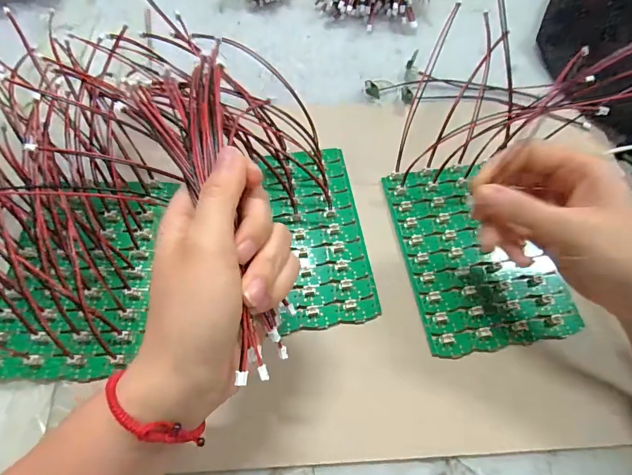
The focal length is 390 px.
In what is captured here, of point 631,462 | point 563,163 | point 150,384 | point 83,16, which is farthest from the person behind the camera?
point 83,16

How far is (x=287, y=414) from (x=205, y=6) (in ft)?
1.534

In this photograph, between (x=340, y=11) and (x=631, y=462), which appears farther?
(x=340, y=11)

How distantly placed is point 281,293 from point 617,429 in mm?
267

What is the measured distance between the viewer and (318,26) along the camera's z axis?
466 millimetres

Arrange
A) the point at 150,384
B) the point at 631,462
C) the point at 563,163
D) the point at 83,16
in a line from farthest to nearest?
the point at 83,16, the point at 631,462, the point at 563,163, the point at 150,384

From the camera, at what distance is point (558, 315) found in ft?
1.036

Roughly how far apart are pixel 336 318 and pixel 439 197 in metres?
0.146

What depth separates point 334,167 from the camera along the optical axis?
370 mm

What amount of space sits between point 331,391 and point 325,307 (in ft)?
0.204

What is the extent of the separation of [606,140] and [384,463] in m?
0.375

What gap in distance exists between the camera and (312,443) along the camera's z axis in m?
0.274

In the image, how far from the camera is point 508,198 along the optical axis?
253mm

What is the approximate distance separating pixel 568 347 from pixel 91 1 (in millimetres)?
602

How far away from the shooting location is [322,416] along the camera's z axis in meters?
0.284

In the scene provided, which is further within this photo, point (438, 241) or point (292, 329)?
point (438, 241)

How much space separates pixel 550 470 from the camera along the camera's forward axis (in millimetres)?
275

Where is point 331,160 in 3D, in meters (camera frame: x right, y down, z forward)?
(0.015, -0.074, 0.374)

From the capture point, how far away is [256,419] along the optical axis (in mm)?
274

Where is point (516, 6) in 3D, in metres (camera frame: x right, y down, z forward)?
(0.252, -0.291, 0.495)

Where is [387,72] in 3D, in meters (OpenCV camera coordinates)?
(0.079, -0.182, 0.434)

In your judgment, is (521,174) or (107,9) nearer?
(521,174)

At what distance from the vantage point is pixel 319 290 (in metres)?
0.318
